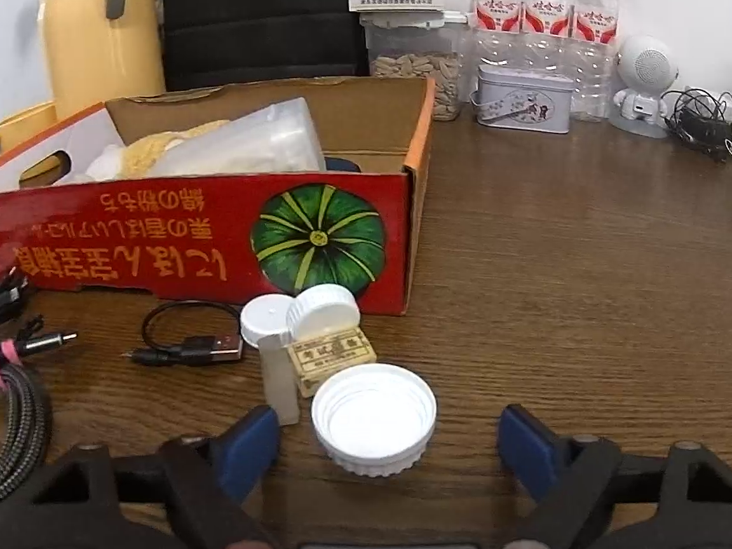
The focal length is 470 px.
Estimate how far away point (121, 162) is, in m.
0.258
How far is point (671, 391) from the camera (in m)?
0.175
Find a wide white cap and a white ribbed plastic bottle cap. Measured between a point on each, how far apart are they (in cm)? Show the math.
Wide white cap: pixel (373, 413), depth: about 14.5 cm
White ribbed plastic bottle cap: pixel (326, 307), depth: about 18.3 cm
Difference across the image: about 3.8 cm
Depth difference = 18.3 - 14.5 = 3.8 cm
Distance = sqrt(difference across the image^2 + depth difference^2) = sqrt(3.8^2 + 3.8^2) = 5.4 cm
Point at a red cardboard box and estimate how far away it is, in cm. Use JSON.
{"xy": [231, 238], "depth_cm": 19.7}
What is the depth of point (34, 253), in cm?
21.6
